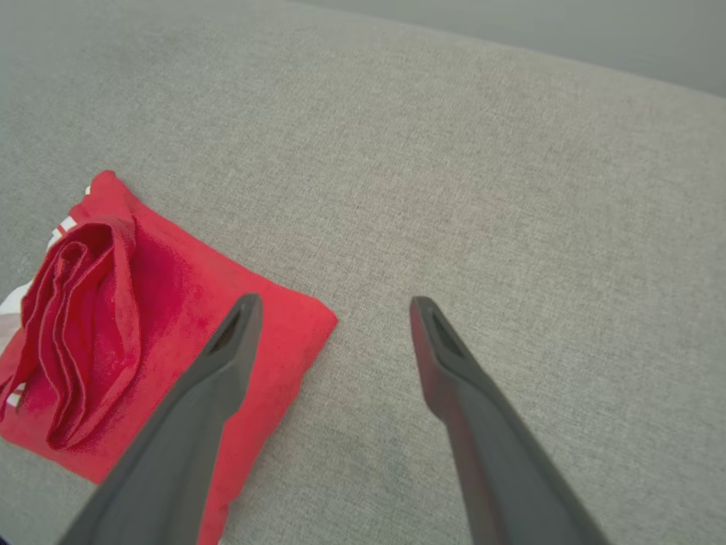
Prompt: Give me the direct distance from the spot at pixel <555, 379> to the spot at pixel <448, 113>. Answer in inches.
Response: 7.7 inches

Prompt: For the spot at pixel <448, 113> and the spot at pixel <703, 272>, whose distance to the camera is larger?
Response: the spot at pixel <448, 113>

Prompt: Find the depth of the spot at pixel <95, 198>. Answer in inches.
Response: 9.5 inches

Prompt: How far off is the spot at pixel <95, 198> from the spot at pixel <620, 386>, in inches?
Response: 13.6 inches

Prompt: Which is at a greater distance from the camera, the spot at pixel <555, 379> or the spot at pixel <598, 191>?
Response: the spot at pixel <598, 191>

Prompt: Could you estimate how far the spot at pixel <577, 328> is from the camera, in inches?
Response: 8.8 inches

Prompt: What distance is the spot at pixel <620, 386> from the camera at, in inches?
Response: 8.3 inches

